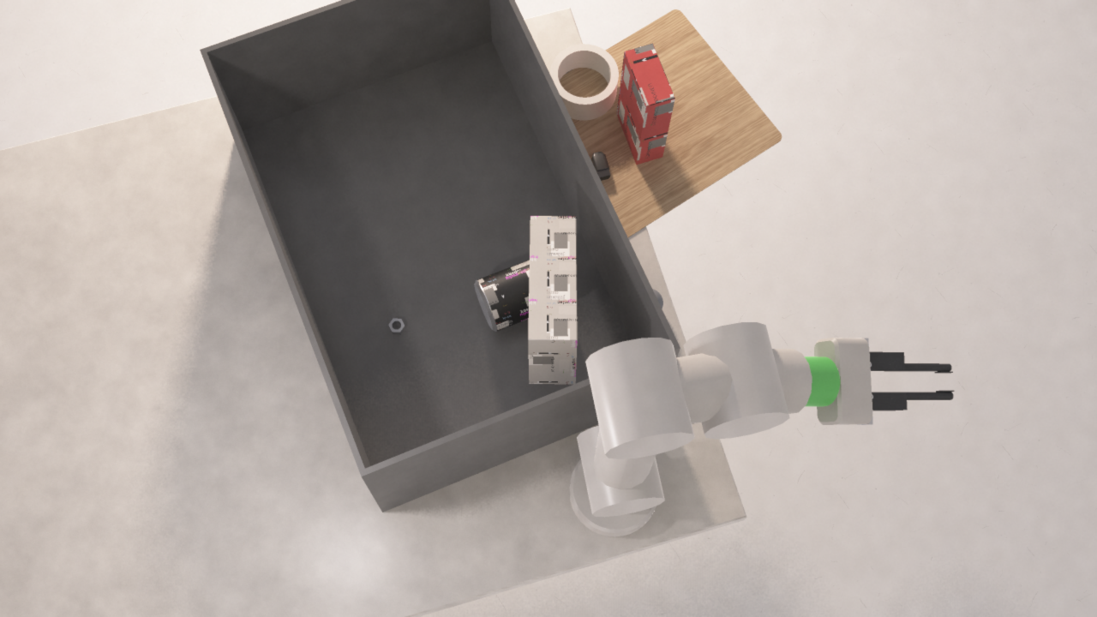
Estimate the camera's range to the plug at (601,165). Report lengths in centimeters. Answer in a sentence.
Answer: Relative to the camera, the plug at (601,165) sits at a depth of 183 centimetres.
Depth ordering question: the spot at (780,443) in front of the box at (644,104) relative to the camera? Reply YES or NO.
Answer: NO.
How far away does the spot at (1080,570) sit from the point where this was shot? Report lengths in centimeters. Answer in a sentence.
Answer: Relative to the camera, the spot at (1080,570) sits at a depth of 231 centimetres.
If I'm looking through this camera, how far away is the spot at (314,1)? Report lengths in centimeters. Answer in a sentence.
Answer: From where the picture was taken, the spot at (314,1) is about 269 centimetres away.
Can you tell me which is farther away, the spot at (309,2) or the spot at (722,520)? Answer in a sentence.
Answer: For the spot at (309,2) versus the spot at (722,520), the deeper object is the spot at (309,2).
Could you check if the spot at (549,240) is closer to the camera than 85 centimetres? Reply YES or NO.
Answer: NO.
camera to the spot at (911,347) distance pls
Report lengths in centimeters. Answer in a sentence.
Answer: The distance between the lens and the spot at (911,347) is 245 centimetres.
